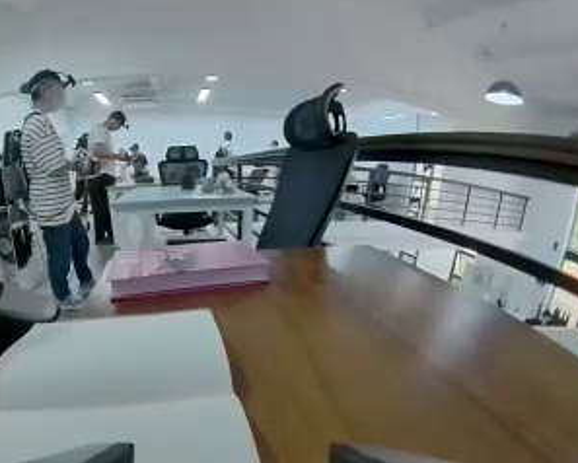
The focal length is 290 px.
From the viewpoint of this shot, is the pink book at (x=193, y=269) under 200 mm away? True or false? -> False.
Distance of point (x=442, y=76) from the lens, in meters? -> That's 4.826 m.
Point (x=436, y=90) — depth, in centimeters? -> Around 490.1 cm.
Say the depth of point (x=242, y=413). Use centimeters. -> Looks like 17.8 cm.
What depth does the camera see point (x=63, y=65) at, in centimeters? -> Depth: 289.1 cm.
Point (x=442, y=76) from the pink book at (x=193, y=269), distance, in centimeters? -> It comes to 590.6 cm.
